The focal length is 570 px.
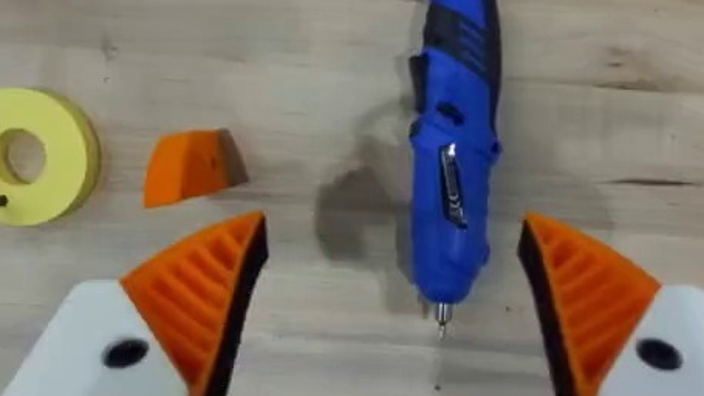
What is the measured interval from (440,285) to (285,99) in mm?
155

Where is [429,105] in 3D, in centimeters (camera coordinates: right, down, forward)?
(4.6, -5.4, 33.1)

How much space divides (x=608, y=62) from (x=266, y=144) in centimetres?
22.8

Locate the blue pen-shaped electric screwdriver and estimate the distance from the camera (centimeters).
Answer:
(454, 139), 32.6 centimeters

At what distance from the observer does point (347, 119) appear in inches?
14.59

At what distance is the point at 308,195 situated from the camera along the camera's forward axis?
1.238 ft

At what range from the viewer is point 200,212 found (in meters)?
0.383

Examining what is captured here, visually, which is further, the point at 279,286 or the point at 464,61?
the point at 279,286

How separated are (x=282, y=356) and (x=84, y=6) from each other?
0.265 metres

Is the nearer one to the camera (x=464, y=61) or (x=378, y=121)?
(x=464, y=61)

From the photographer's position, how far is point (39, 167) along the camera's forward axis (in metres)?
0.385

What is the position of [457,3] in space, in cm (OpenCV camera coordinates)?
(6.1, -11.3, 32.5)

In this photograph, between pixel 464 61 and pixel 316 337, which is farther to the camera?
pixel 316 337

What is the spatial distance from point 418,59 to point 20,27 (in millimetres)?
261

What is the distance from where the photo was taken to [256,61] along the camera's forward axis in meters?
0.370

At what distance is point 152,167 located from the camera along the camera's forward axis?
308 mm

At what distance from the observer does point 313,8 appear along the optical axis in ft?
1.196

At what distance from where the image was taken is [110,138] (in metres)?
0.382
